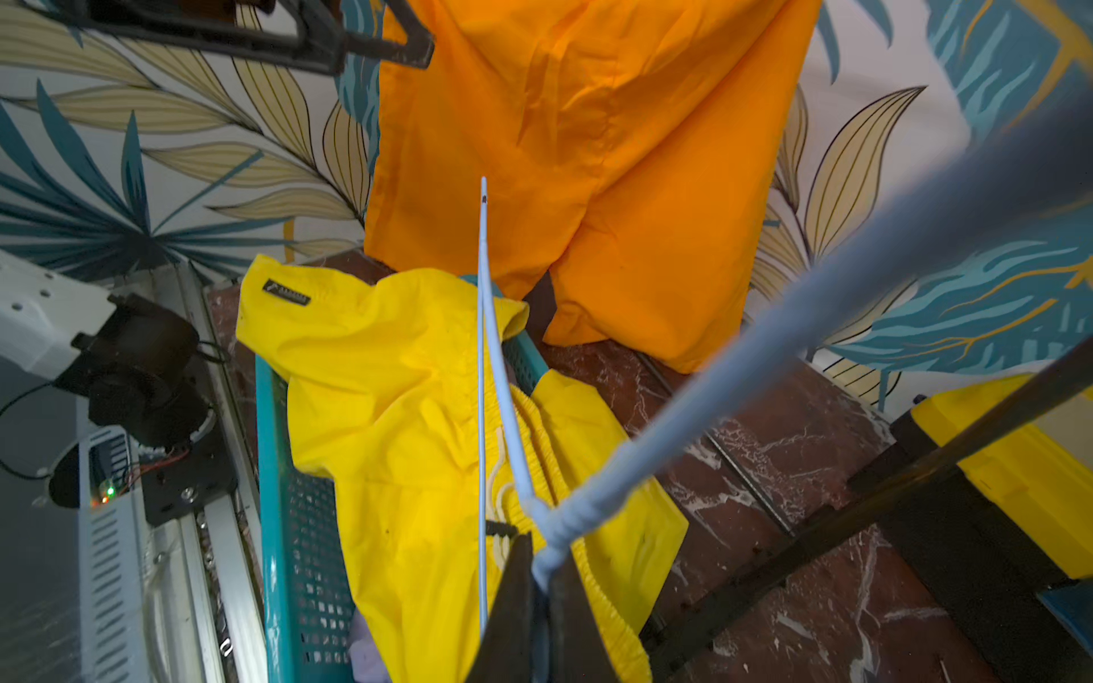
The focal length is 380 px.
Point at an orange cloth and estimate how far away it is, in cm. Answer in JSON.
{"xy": [612, 110], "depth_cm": 38.5}
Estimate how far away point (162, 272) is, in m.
0.587
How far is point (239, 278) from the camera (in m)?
0.612
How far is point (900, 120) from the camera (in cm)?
46.1
